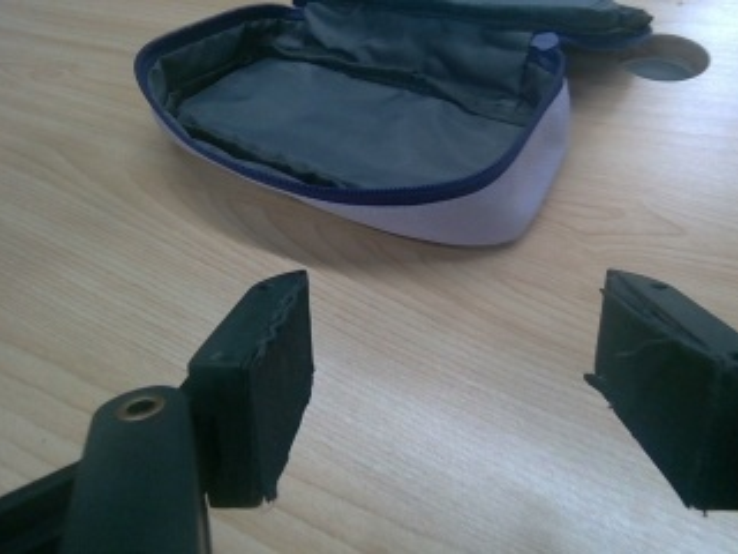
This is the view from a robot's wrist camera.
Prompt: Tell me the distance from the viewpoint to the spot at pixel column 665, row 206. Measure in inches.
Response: I'd estimate 8.3 in.

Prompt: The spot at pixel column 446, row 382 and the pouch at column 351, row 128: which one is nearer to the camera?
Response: The spot at pixel column 446, row 382, by the look of it.

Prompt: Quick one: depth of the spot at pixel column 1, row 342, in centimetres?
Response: The spot at pixel column 1, row 342 sits about 23.1 cm away.

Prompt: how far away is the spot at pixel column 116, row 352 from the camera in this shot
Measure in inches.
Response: About 8.5 in from the camera.

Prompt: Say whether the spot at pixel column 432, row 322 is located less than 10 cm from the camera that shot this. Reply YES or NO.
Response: NO.

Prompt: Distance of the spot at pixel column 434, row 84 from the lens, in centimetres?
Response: It's roughly 27.5 cm from the lens.

